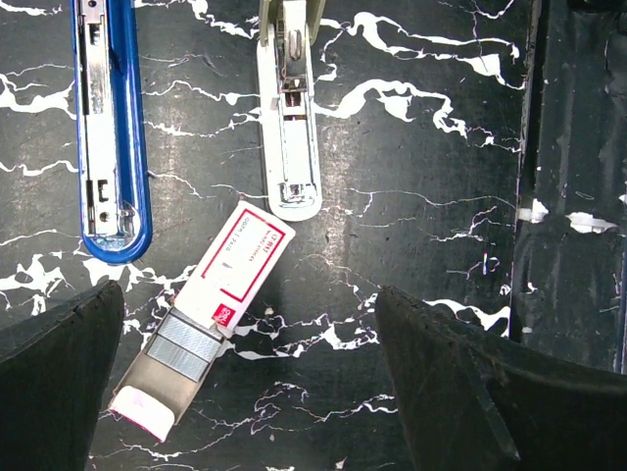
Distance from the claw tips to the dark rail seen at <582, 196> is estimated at 9.4 inches.
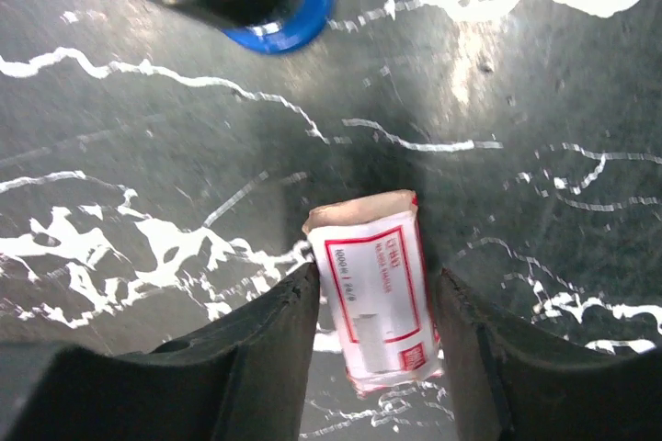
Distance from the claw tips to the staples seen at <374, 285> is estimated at 0.8 inches.
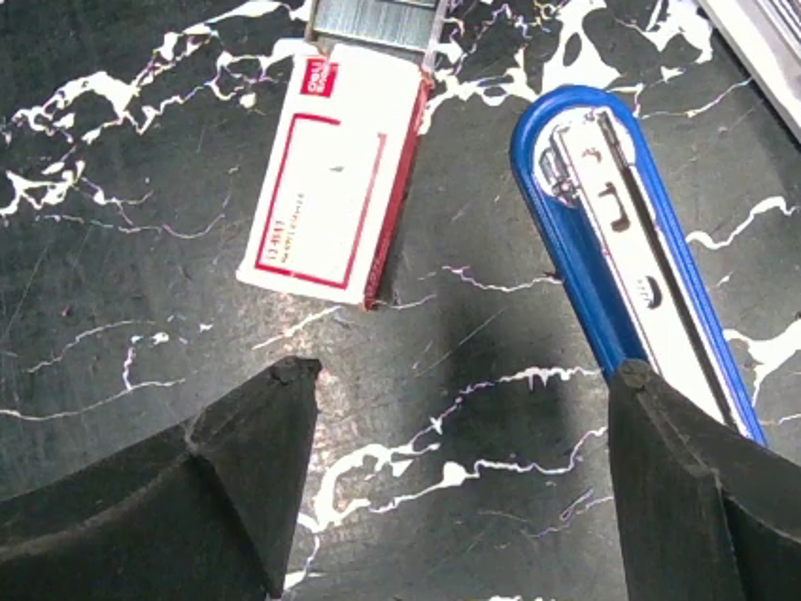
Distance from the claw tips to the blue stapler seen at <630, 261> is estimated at 2.9 inches.
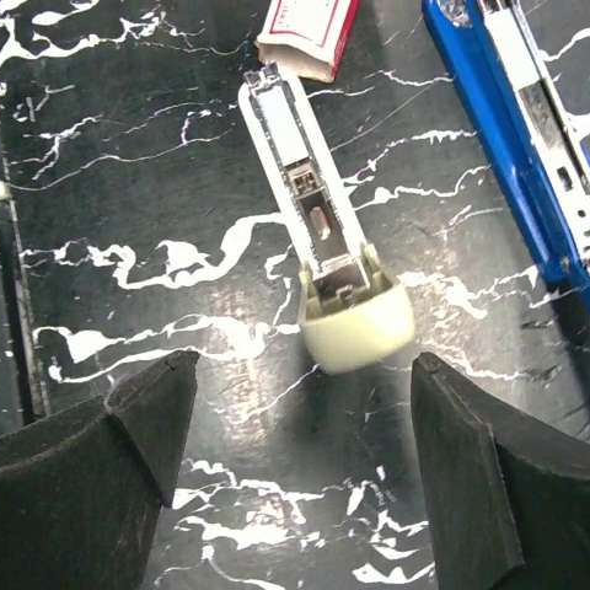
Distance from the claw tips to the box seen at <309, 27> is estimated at 6.2 inches.
